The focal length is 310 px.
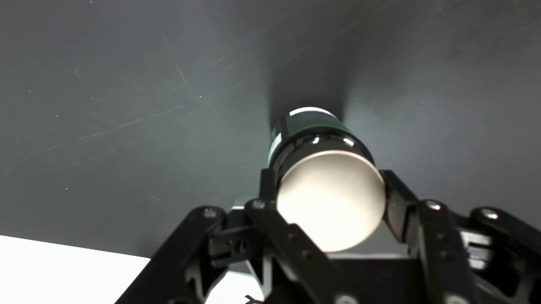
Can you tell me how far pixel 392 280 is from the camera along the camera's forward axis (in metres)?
0.09

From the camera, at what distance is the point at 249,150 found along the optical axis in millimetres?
293

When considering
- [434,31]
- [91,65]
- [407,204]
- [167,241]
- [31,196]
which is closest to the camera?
[167,241]

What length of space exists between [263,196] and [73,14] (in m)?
0.24

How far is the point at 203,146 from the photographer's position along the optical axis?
0.29 meters

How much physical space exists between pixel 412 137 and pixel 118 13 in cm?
27.1

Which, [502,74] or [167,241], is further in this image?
[502,74]

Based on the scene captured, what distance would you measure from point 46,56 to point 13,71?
0.04 m

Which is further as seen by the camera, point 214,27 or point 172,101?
point 172,101

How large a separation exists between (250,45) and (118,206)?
0.22 meters

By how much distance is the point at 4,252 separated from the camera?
1.209ft

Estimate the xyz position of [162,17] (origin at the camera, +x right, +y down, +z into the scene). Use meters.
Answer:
(-0.089, -0.111, 0.253)

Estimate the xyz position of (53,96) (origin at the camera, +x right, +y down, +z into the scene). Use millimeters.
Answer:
(-202, -53, 287)

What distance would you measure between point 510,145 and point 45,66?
16.44 inches

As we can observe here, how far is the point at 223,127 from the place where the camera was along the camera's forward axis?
0.29 m

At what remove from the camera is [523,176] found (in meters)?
0.28

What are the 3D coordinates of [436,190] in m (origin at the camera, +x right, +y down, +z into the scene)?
(0.157, 0.035, 0.296)

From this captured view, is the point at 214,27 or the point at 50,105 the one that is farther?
the point at 50,105

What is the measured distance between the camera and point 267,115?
0.28 m

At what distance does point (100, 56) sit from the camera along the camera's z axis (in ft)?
0.88

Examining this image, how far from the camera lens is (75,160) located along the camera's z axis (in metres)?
0.31

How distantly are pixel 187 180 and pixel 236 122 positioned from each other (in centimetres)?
8.2

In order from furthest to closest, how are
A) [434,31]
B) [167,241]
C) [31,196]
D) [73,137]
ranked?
1. [31,196]
2. [73,137]
3. [434,31]
4. [167,241]
